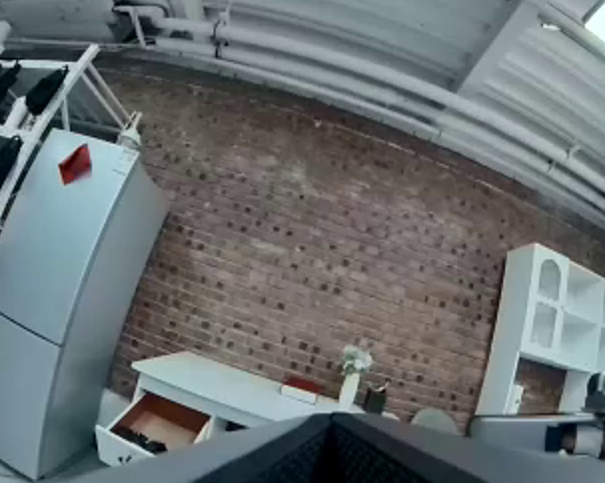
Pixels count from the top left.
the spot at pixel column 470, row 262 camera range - 1.8 meters.
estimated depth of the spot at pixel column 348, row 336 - 1.6 meters.
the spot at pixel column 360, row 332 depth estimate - 1.6 meters.
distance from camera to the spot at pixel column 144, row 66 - 2.1 meters.
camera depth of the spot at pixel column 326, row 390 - 1.5 meters.
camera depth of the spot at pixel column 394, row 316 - 1.7 meters.
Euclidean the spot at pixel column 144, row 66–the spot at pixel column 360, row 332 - 2.5 meters.
